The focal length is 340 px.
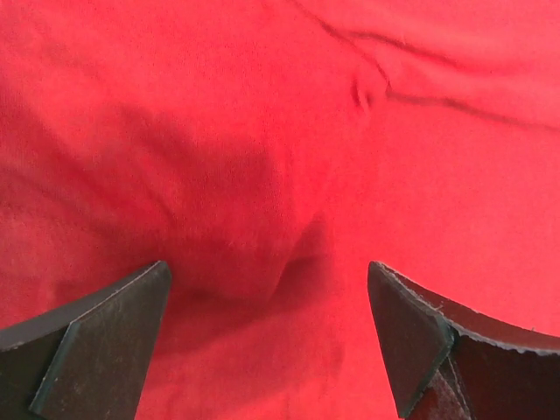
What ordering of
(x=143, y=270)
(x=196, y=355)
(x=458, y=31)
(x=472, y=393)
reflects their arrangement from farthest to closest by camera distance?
1. (x=458, y=31)
2. (x=196, y=355)
3. (x=143, y=270)
4. (x=472, y=393)

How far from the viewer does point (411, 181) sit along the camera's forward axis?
0.192 meters

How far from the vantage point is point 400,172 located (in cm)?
18.9

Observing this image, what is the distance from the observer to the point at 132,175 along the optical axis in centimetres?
13.9

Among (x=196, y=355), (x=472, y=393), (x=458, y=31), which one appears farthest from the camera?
(x=458, y=31)

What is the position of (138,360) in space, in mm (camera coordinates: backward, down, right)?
(-115, 51, -50)

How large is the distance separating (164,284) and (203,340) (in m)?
0.039

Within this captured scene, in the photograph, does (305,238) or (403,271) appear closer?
(305,238)

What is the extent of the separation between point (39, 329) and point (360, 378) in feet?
0.572

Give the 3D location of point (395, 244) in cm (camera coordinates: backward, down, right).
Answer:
(-19.5, 1.8, 6.3)

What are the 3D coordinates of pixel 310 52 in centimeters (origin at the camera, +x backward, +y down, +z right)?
(-15.9, -7.5, 1.1)

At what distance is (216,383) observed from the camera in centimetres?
16.9

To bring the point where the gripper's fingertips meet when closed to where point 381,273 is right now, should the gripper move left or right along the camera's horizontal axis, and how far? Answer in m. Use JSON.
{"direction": "right", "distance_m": 0.044}

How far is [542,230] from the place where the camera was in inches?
9.34

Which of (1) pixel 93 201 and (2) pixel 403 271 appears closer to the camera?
(1) pixel 93 201

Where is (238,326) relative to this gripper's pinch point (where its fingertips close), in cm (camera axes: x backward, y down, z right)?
(-2.0, 3.2, -1.5)

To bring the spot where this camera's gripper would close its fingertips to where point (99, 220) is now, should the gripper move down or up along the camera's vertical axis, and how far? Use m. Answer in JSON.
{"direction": "up", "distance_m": 0.021}

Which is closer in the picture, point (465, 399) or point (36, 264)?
point (465, 399)

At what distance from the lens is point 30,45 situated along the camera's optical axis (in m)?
0.125

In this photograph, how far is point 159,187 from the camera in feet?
0.470

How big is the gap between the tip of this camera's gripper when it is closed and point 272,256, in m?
0.020

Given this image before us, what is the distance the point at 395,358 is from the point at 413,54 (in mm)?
152

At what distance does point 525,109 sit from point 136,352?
0.253m

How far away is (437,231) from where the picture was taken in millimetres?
204

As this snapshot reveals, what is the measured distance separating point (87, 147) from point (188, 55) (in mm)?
56

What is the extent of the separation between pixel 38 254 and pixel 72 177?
0.034 m

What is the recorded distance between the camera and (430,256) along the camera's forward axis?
0.205 metres
